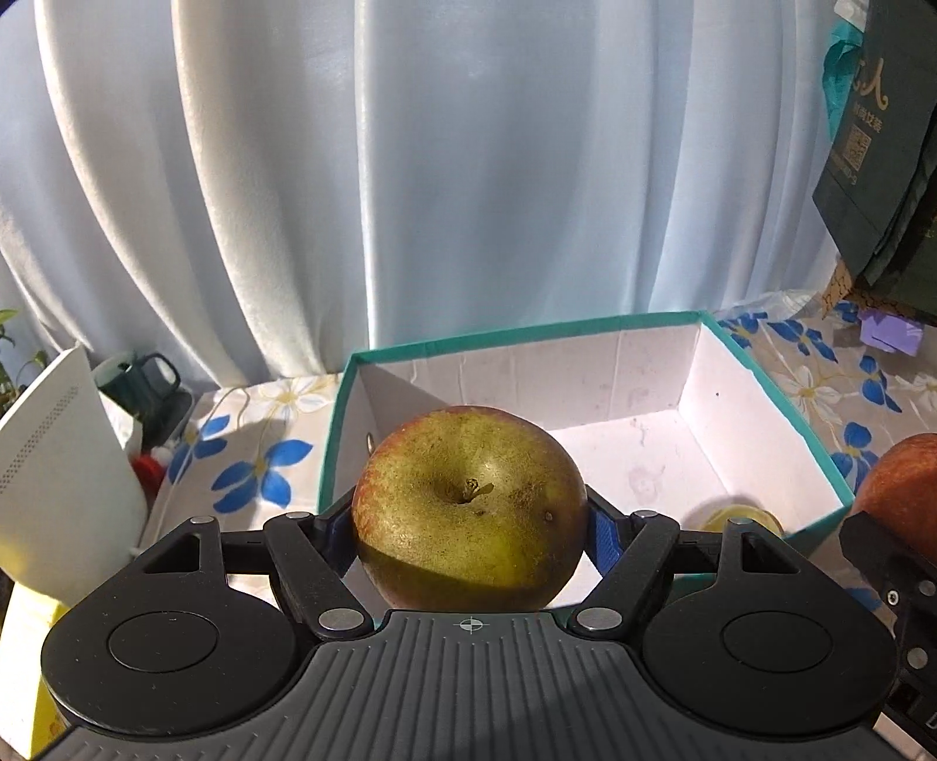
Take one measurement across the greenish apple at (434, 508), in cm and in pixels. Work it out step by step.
Physical span ≈ 6.3 cm
Edge pixels: (352, 508), (587, 508)
Span in pixels = 587 - 352 = 235 px
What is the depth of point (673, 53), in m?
0.312
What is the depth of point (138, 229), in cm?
31.6
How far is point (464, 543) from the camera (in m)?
0.097
